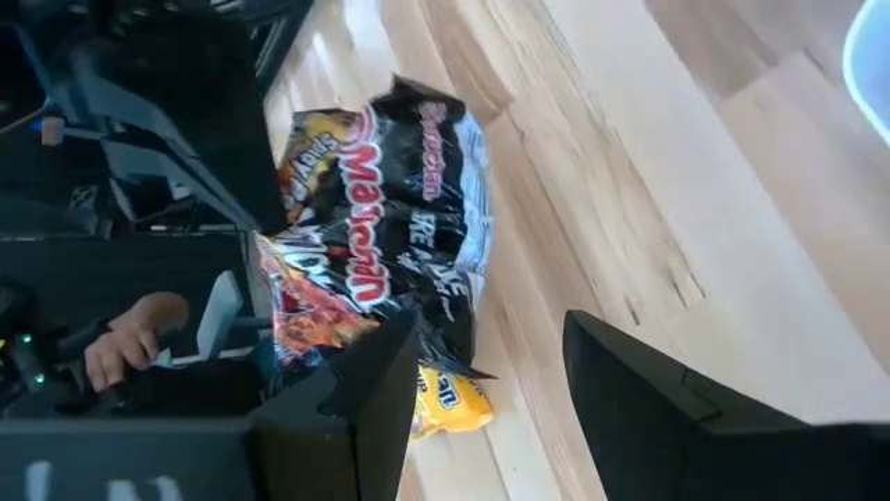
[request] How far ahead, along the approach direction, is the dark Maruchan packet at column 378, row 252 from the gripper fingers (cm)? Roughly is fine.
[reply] Still 5 cm.
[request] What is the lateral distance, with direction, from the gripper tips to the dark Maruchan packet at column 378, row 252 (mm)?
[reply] 37 mm left, roughly.
